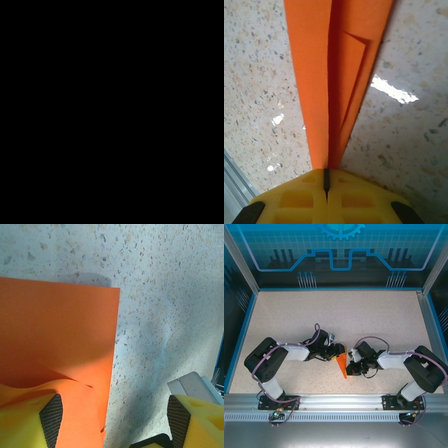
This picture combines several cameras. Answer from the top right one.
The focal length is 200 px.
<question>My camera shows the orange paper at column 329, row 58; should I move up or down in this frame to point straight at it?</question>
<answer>Up.</answer>
